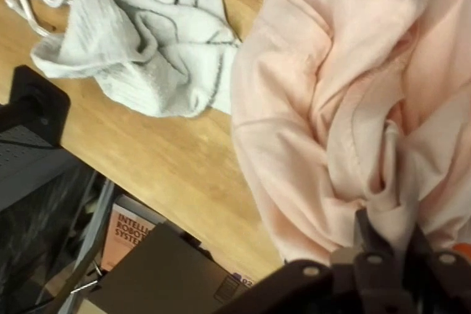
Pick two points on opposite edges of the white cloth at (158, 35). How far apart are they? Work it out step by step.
Real size ≈ 18.1 cm
Endpoints: (50, 35), (235, 35)
Size in the image = 235 - 50 = 185 px
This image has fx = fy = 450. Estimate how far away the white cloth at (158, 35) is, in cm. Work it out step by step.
Distance = focal length × real size / size in the image = 450 × 18.1 / 185 = 44.0 cm
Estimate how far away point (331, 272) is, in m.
0.125
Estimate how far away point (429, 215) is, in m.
0.155
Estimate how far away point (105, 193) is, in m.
1.678
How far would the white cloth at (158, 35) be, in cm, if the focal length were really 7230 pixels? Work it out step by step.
Distance = focal length × real size / size in the image = 7230 × 18.1 / 185 = 707.4 cm
